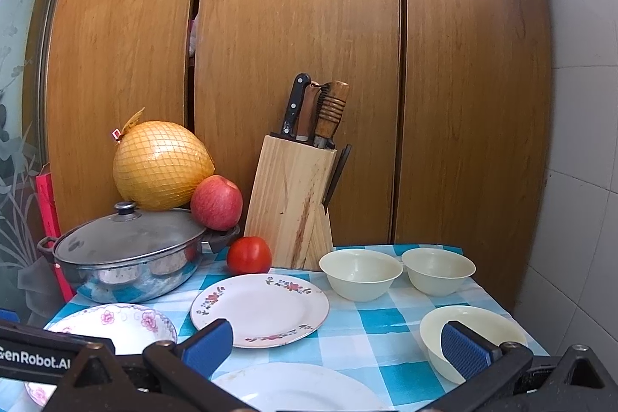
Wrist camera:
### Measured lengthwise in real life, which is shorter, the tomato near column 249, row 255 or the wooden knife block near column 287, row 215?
the tomato

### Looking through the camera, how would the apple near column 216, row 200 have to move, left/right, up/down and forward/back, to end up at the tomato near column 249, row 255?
right: 42 millimeters; down: 80 millimeters; forward: 32 millimeters

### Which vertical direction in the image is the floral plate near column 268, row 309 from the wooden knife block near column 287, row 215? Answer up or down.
down

